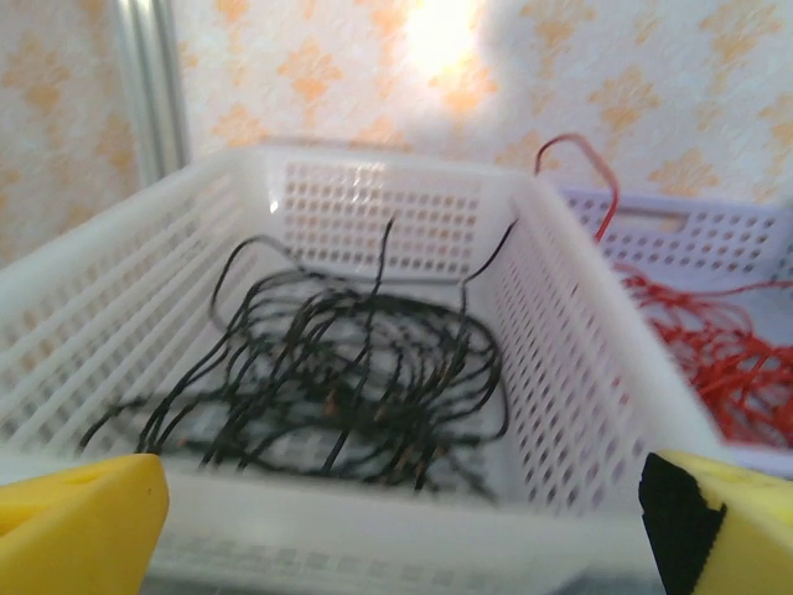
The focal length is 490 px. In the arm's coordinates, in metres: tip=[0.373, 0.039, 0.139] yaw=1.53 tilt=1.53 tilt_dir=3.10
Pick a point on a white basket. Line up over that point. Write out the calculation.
White basket: at (105, 321)
Where the gripper would land: (386, 562)
Error right in the image ≈ -0.139 m
Error up in the image ≈ 0.136 m
Image right, in the arm's axes = (cos(yaw), sin(yaw)) = (cos(1.53), sin(1.53)) = (0.041, 0.999)
Image up, in the arm's axes = (-sin(yaw), cos(yaw)) = (-0.999, 0.041)
Move = error right × image right + error up × image up = -0.139 × (0.041, 0.999) + 0.136 × (-0.999, 0.041) = (-0.142, -0.133) m
Goal = tip + move = (0.373, 0.039) + (-0.142, -0.133) = (0.231, -0.094) m
Distance to move = √((-0.142)² + (-0.133)²) = 0.195 m
Lined up already (within 0.02 m)? 0.195 ≥ 0.02, so no
